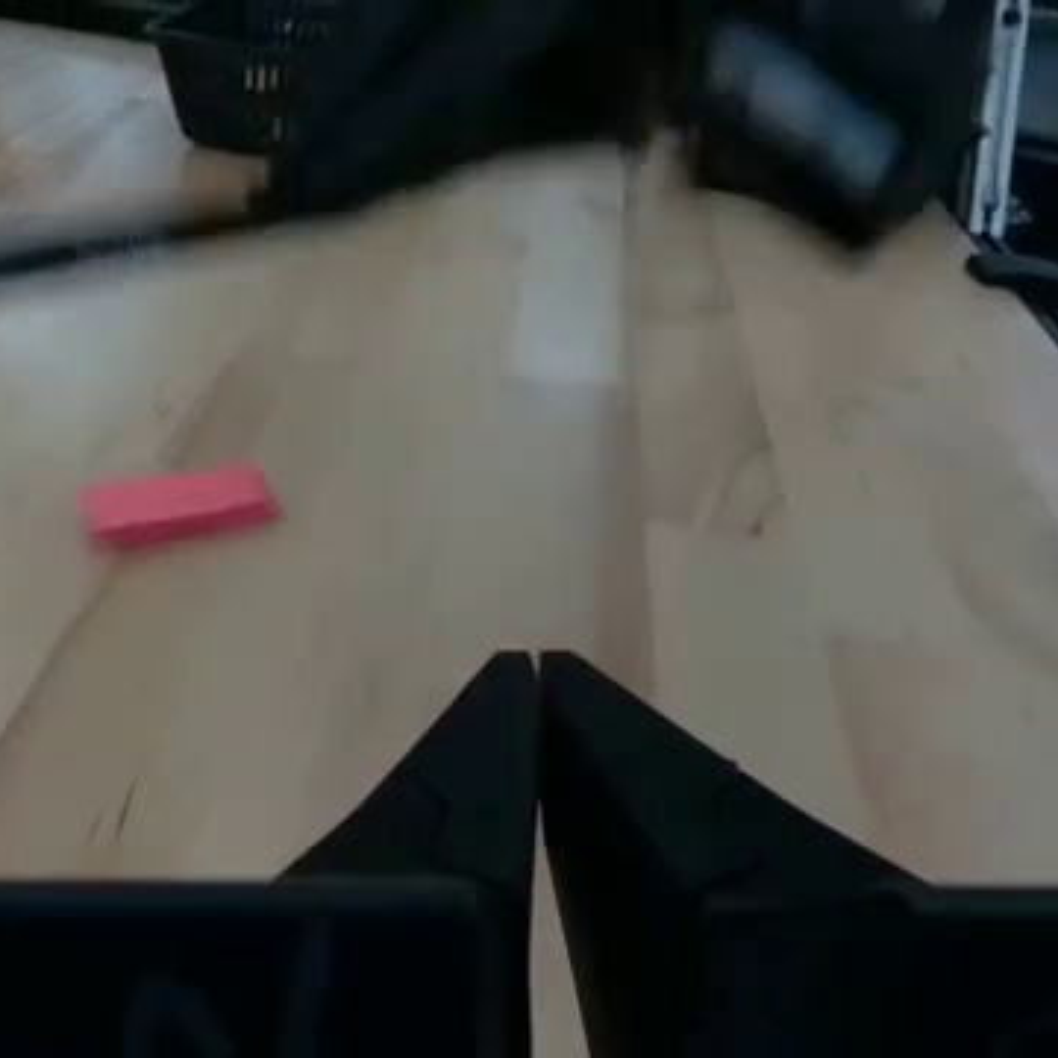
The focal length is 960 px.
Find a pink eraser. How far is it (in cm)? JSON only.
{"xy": [163, 509], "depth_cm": 25.0}
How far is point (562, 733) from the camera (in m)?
0.085
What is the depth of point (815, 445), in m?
0.331
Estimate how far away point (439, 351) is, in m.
0.348
